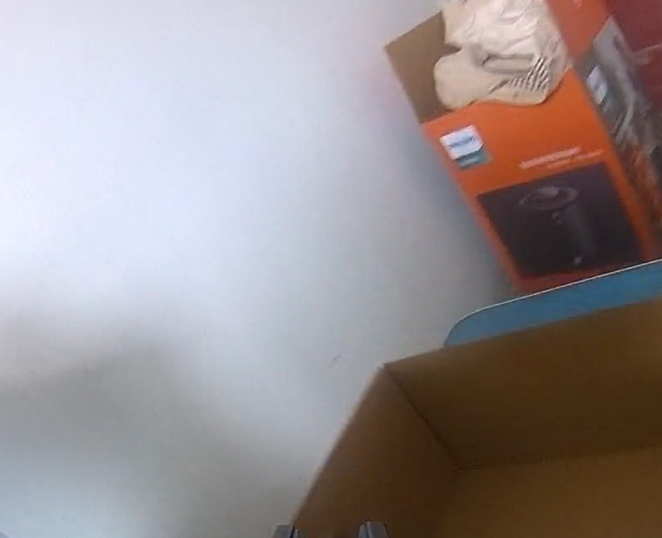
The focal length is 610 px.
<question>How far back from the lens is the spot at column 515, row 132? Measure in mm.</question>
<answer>1257</answer>
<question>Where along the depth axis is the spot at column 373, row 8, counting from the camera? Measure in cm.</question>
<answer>154.4</answer>
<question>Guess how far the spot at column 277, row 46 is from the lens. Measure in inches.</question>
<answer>49.6</answer>
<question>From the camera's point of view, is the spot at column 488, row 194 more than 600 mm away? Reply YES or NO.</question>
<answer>YES</answer>
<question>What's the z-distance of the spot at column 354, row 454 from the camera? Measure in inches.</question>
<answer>14.5</answer>
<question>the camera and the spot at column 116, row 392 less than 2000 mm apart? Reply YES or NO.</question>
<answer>YES</answer>
